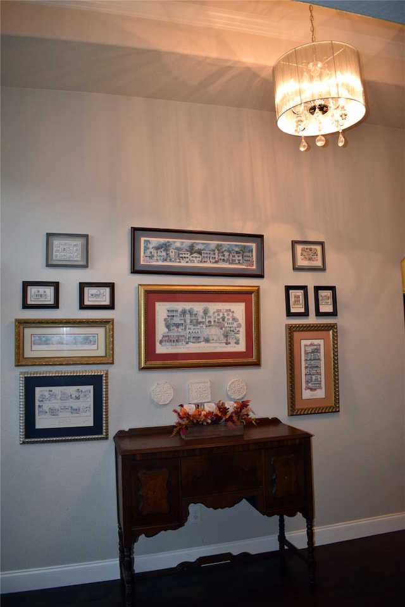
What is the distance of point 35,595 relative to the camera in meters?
2.49

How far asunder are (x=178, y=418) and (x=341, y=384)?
4.32 feet

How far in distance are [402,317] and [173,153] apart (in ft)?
7.14

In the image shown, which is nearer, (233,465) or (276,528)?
(233,465)

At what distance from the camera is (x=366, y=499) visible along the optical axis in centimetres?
323

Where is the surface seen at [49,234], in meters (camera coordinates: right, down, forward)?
(-0.96, -0.44, 2.71)

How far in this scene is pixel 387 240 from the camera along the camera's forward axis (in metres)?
3.44

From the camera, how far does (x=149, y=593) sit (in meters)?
2.53

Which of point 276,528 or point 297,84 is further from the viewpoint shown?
point 276,528

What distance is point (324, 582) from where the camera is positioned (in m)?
2.62

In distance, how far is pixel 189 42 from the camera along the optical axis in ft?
8.39

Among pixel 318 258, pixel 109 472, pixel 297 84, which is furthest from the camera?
pixel 318 258

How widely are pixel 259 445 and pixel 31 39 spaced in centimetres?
260

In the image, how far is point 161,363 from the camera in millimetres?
2838

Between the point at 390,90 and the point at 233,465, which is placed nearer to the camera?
the point at 233,465

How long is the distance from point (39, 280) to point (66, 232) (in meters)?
0.35

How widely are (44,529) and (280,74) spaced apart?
290 cm

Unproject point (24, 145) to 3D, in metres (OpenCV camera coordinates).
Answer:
(-1.13, -1.01, 2.75)

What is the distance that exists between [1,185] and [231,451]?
2.13 metres

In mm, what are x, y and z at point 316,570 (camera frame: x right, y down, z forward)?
(722, 1699, 2746)

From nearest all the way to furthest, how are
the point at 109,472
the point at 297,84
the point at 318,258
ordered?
the point at 297,84 < the point at 109,472 < the point at 318,258

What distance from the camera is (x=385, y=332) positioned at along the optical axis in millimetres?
3387

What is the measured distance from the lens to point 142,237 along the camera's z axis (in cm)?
288
